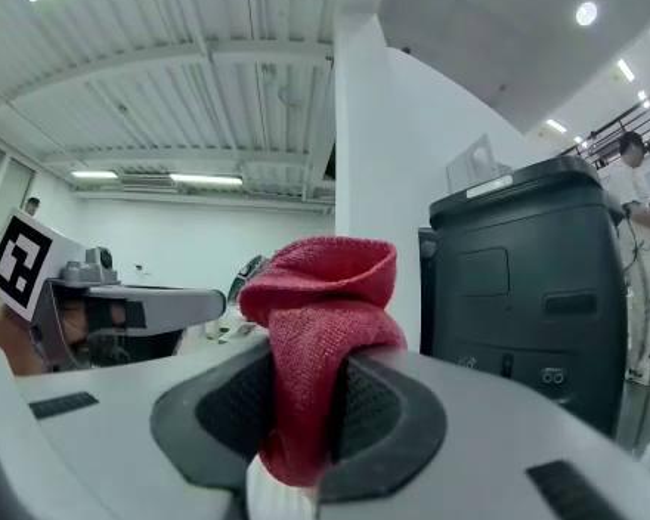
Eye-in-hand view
**Question:** Tell me how far into the scene pixel (x=240, y=104) sits, measured from the camera. Round it. Reply in plain English.
**Answer:** The depth of pixel (x=240, y=104) is 7ft.

**Question:** Tell me how far into the scene pixel (x=285, y=77) sits, measured from the camera. Round it. Reply in plain English.
**Answer:** The depth of pixel (x=285, y=77) is 6ft.

**Question:** Tell me how far into the scene pixel (x=272, y=25) sits, measured from the camera. Round it. Reply in plain English.
**Answer:** The depth of pixel (x=272, y=25) is 4ft.

